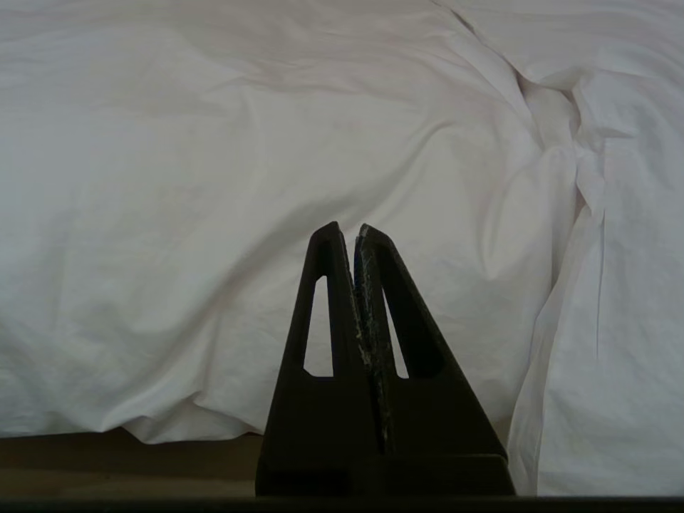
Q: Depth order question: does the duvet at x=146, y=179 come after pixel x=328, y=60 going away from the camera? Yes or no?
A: no
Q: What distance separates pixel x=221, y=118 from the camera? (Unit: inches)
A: about 14.7 in
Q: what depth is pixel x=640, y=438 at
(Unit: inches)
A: about 11.8 in
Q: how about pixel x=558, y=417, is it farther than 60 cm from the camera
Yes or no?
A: no
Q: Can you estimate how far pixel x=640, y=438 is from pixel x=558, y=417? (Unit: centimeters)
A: about 4.8 cm
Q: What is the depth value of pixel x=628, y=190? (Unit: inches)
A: about 13.1 in
